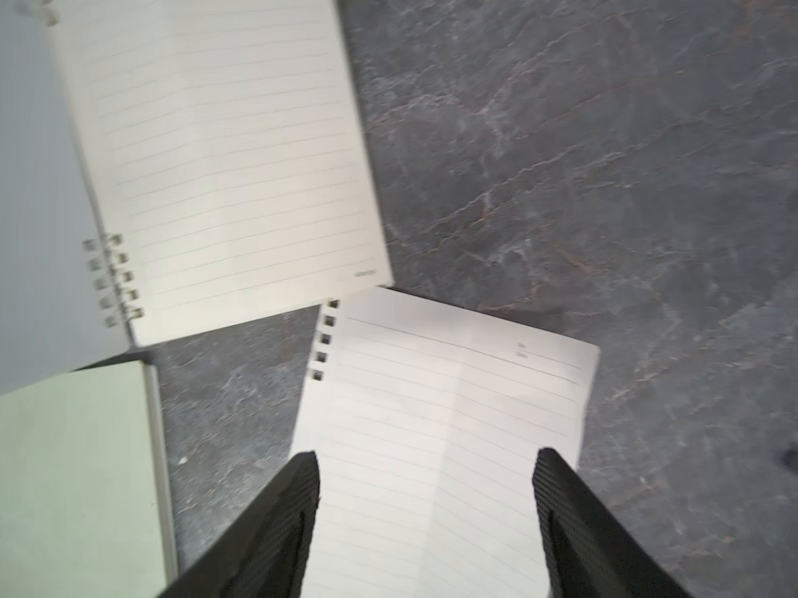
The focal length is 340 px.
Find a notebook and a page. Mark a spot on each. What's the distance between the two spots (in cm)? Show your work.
Notebook: at (441, 391), depth ≈ 18.4 cm
Page: at (211, 88), depth ≈ 19.7 cm
Offset in the image plane ≈ 21.1 cm
Depth offset = 19.7 - 18.4 = 1.3 cm
Distance = √(offset in the image plane² + depth offset²) = √(21.1² + 1.3²) = 21.1 cm
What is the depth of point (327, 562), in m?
0.182
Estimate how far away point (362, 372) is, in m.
0.186
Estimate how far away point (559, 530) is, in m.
0.081
